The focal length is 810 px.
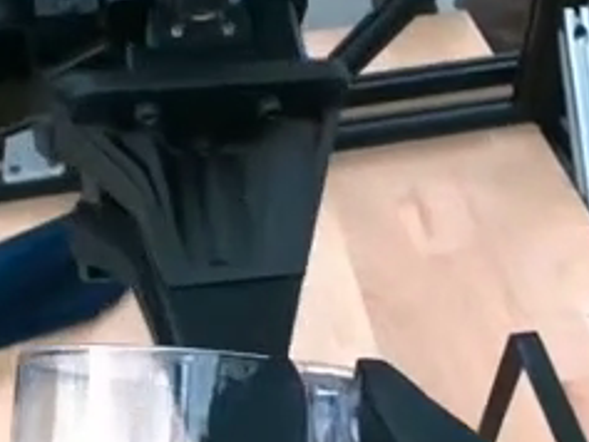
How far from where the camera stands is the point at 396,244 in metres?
0.606

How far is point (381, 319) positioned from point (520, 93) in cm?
24.9

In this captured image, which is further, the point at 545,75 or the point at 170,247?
the point at 545,75

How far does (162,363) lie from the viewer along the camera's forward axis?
12.1 centimetres

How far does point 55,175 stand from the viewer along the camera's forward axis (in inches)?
25.52

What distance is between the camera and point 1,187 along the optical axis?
2.116ft

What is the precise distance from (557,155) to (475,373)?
0.232m

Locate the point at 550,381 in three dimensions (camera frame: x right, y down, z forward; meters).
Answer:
(0.097, 0.061, 0.308)

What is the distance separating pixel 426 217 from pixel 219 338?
0.475m

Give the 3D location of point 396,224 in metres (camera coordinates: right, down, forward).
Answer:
(0.077, 0.004, 0.621)

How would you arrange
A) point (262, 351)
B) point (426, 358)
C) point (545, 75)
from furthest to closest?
point (545, 75) → point (426, 358) → point (262, 351)

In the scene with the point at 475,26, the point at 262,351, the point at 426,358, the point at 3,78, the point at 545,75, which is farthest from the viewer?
the point at 475,26

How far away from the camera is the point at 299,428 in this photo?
0.270 feet

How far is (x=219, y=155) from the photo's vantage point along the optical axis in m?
0.174

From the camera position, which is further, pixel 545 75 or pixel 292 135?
pixel 545 75

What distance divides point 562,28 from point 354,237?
8.83 inches

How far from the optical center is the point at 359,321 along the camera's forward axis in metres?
0.555

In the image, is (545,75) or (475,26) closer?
(545,75)

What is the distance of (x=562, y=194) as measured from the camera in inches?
24.99

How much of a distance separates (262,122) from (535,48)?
20.84 inches

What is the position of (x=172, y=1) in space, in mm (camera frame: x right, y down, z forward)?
(-25, -45, 165)

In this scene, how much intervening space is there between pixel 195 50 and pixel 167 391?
0.078 m

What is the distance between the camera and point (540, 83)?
2.194 ft
